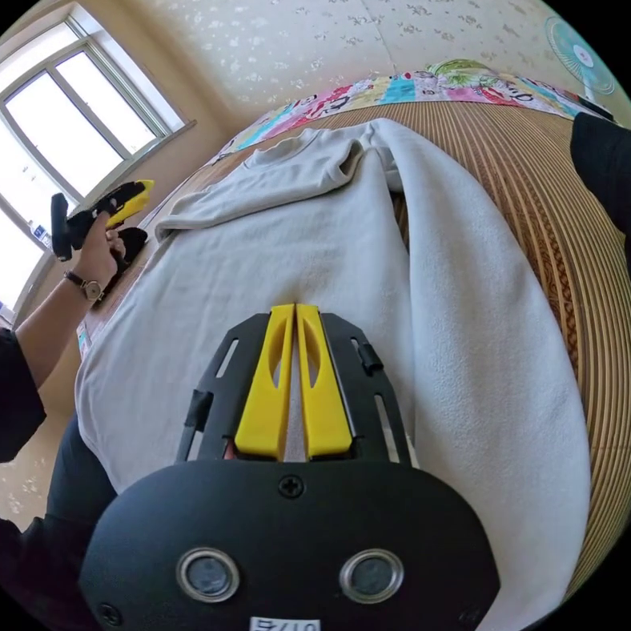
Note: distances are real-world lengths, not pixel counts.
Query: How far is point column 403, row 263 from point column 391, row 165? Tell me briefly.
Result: Best guess: 13.5cm.
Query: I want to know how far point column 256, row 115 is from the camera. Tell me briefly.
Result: About 113.2cm from the camera.
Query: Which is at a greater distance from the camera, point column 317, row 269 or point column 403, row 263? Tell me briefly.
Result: Probably point column 317, row 269.
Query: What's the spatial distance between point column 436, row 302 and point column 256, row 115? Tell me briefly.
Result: Somewhere around 175.3cm.
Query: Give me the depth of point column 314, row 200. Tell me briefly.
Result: Roughly 21.7cm.
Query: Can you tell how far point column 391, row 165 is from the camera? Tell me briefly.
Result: It's 19.8cm away.
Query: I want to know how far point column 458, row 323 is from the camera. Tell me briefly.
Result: Looks like 10.2cm.
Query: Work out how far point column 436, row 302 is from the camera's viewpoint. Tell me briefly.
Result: That's 11.1cm.
